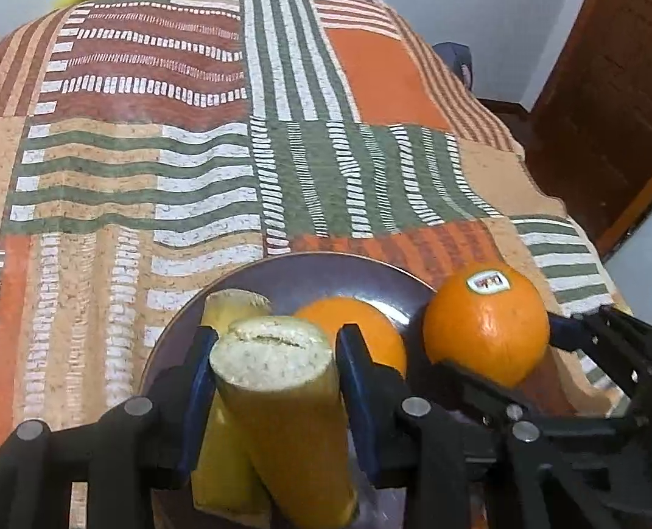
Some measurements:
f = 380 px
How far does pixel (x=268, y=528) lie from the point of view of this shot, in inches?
5 inches

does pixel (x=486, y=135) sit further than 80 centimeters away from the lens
no

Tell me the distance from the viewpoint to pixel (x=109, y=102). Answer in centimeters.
25 centimeters

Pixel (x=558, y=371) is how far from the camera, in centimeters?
23 centimeters

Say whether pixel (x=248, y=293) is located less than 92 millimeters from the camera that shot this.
no

